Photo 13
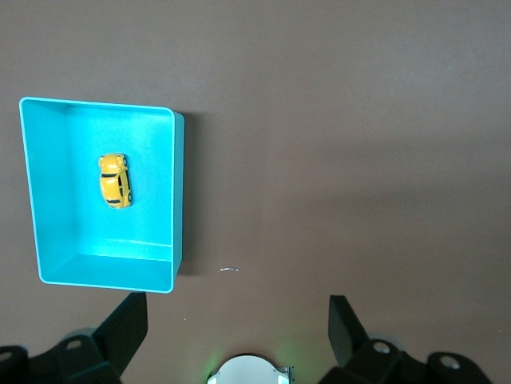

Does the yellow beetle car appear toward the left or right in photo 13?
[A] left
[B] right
A
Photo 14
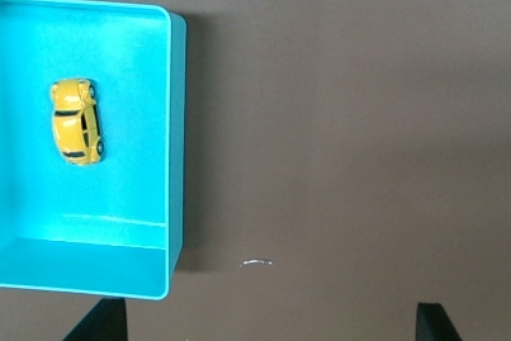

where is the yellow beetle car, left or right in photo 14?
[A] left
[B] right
A
